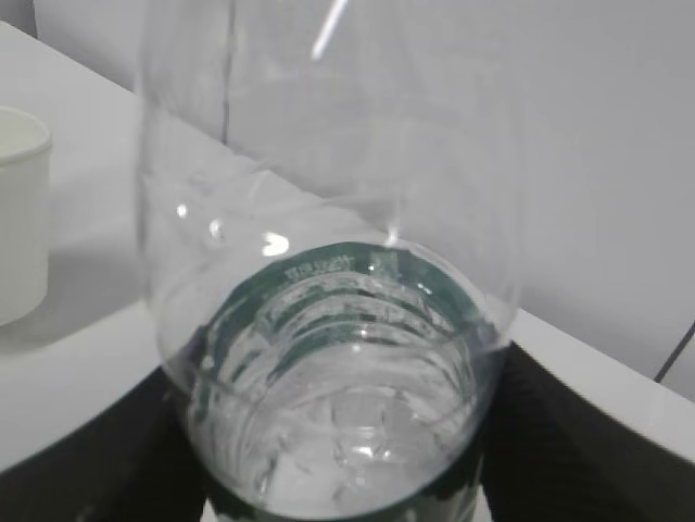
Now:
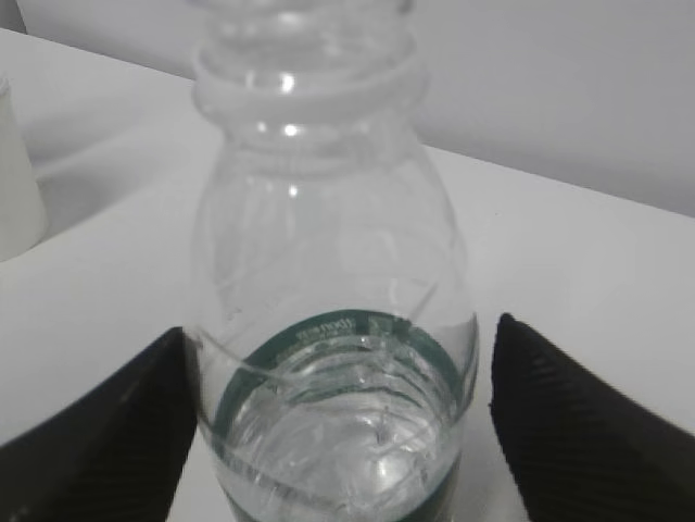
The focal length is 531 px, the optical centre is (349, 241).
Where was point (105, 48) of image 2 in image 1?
[113, 73]
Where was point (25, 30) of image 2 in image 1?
[35, 34]
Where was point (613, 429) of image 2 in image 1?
on the gripper
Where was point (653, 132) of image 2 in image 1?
[604, 279]
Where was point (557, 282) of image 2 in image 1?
hidden
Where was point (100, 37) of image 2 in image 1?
[110, 62]
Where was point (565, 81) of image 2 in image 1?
[535, 217]
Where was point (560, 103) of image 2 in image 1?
[528, 235]
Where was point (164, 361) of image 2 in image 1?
on the gripper
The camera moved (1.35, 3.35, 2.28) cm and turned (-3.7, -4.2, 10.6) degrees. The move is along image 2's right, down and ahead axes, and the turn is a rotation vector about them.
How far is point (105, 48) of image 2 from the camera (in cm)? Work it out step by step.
Same point in image 1: (113, 73)
Lens distortion: small
Corrected for the turn = (113, 73) rotated by (3.7, 4.2, -10.6) degrees = (125, 83)
Shift in y = 83 − 48 = 35 px
Pixels from centre = 83 − 241 = -158 px
Depth = (focal length × move down − pixels from centre × move ahead) / shift = (531 × 3.35 − (-158) × 2.28) / 35 = (1778.85 − (-360.24)) / 35 = 2139.09 / 35 = 61.1 cm
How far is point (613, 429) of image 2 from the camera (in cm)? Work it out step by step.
Same point in image 1: it moves with the camera, so can't triangulate
Estimated depth ≈ 7.6 cm
